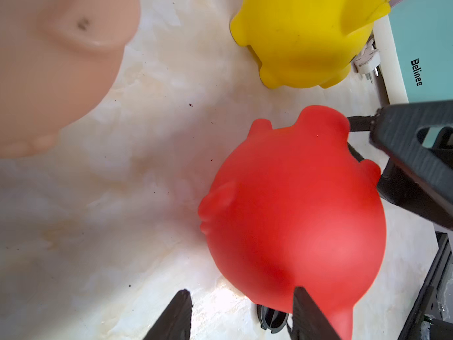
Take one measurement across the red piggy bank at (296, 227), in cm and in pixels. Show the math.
Physical size: about 10.3 cm
Endpoints: (261, 304), (346, 119)
Apparent size = sqrt((346 - 261)^2 + (304 - 119)^2) = 204 px
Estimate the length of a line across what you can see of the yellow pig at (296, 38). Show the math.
Physical size: about 11.6 cm
Endpoints: (233, 38), (368, 38)
Apparent size = 368 - 233 = 135 px
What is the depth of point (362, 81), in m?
0.39
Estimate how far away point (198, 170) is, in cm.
17.2
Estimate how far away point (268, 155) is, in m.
0.12
